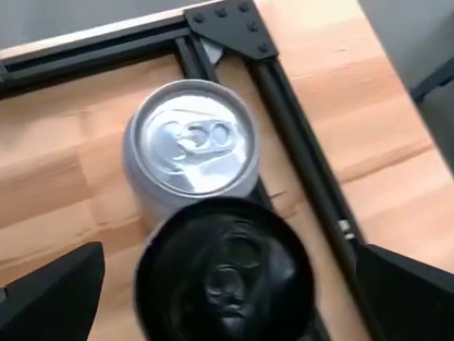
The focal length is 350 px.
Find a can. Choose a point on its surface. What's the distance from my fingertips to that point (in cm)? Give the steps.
Where the fingertips would meet: at (240, 256), depth: about 10.9 cm
Can: at (191, 154), depth: about 14.6 cm
Forward = object depth - fingertip depth = 14.6 - 10.9 = 3.7 cm
Right of the fingertips: about -1.7 cm
Down from the fingertips: about -3.6 cm
Distance = sqrt(forward^2 + right^2 + down^2) = sqrt(3.7^2 + (-1.7)^2 + (-3.6)^2) = 5.4 cm
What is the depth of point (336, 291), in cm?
26.0
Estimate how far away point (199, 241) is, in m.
0.105
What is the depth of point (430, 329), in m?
0.077
